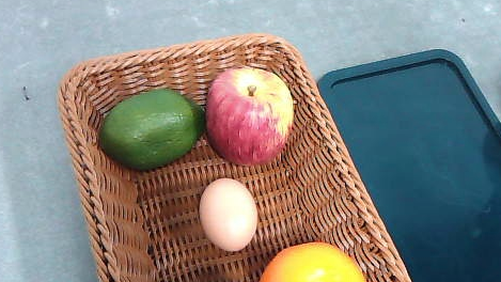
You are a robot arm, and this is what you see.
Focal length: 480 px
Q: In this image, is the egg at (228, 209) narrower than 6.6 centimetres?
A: yes
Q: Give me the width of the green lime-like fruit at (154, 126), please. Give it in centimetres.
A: 5.7 centimetres
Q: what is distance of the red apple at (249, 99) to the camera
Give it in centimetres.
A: 36.4 centimetres
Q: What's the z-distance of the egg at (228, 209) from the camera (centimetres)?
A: 35.9 centimetres
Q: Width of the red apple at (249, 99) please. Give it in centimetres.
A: 6.8 centimetres
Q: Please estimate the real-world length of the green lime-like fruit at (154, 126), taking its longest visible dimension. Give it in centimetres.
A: 8.2 centimetres
